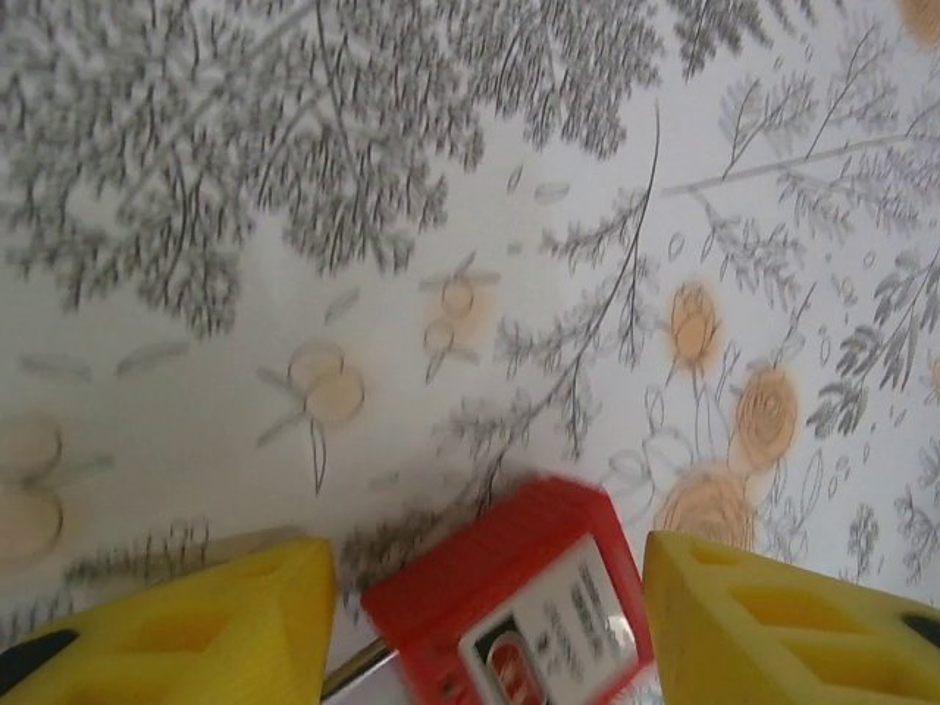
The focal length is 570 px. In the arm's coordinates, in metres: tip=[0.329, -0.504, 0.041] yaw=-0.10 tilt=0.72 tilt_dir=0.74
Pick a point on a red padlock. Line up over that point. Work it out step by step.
Red padlock: at (507, 624)
Spot straight below the gripper: (475, 557)
Gap right in the picture ≈ 0.003 m
Gap up in the picture ≈ -0.010 m
Picture right, in the arm's axes = (cos(yaw), sin(yaw)) = (cos(-0.10), sin(-0.10)) = (0.995, -0.100)
Picture up, in the arm's axes = (-sin(yaw), cos(yaw)) = (0.100, 0.995)
Move = gap right × picture right + gap up × picture up = 0.003 × (0.995, -0.100) + (-0.010) × (0.100, 0.995) = (0.002, -0.010) m
New position = tip + move = (0.329, -0.504) + (0.002, -0.010) = (0.331, -0.514) m
Length of the move = √(0.002² + (-0.010)²) = 0.010 m
Lined up before the move (within 0.02 m)? 0.010 < 0.02, so yes
